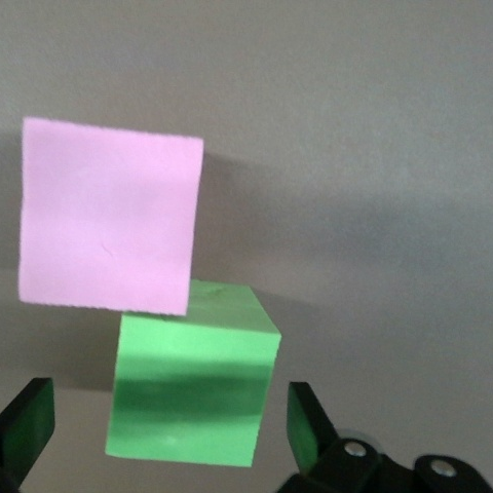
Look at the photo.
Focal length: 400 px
Quick one: fingertip distance to the purple-pink block at (109, 202), in millimeters? Digits only.
87

Quick one: fingertip distance to the green block at (194, 372), in millimeters? Digits only.
25

